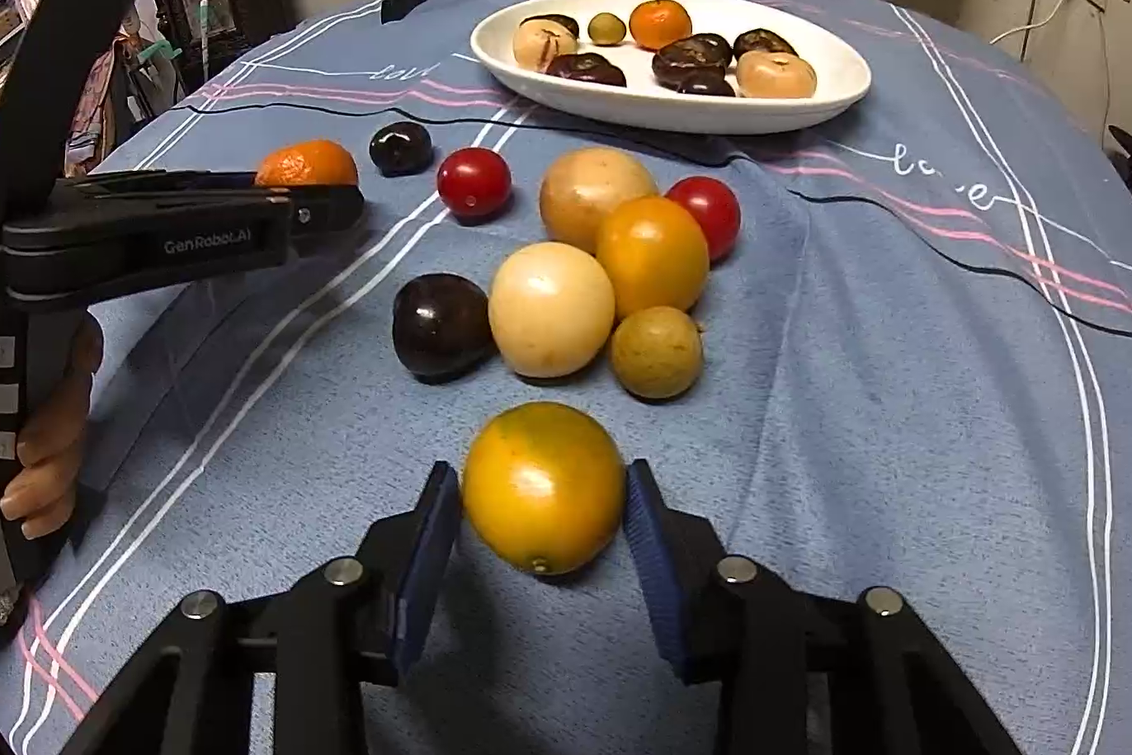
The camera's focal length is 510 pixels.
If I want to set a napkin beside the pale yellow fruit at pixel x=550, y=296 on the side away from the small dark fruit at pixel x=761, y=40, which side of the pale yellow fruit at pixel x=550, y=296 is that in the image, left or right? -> left
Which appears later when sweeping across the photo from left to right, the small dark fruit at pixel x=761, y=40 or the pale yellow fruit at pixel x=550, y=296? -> the small dark fruit
